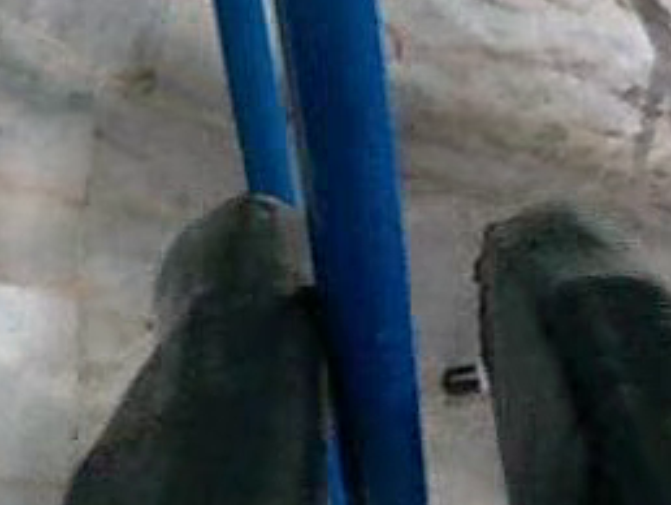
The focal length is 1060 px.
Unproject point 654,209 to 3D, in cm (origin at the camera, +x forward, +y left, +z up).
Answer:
(100.8, -30.4, 4.1)

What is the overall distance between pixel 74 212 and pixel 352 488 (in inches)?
29.48

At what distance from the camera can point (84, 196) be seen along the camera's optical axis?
2.635 ft

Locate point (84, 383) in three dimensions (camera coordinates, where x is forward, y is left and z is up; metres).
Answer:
(0.828, 0.196, -0.102)

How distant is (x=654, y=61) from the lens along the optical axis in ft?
3.23

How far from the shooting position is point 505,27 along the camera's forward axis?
3.003ft

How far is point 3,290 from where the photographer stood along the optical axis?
793mm

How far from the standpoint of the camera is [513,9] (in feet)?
3.00

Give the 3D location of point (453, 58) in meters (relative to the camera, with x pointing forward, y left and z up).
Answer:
(0.899, -0.101, 0.165)

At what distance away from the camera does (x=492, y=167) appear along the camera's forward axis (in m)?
0.93

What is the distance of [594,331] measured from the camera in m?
0.07

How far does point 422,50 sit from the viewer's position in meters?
0.89

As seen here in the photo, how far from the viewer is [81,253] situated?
0.81 m
